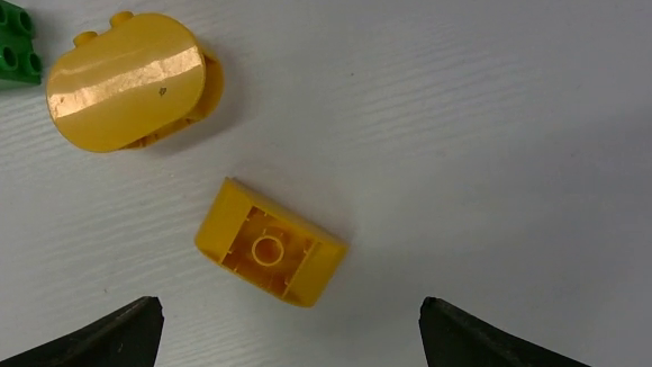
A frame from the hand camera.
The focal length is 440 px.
Question: To get the rounded yellow brick at (129, 80) centred in the shot as soon as possible, should the camera turn left or right?
Answer: left

Question: Trading the positions of the upturned yellow brick at (269, 243) and the rounded yellow brick at (129, 80), which of them, the rounded yellow brick at (129, 80) or the upturned yellow brick at (269, 243), moves to the left?
Answer: the upturned yellow brick

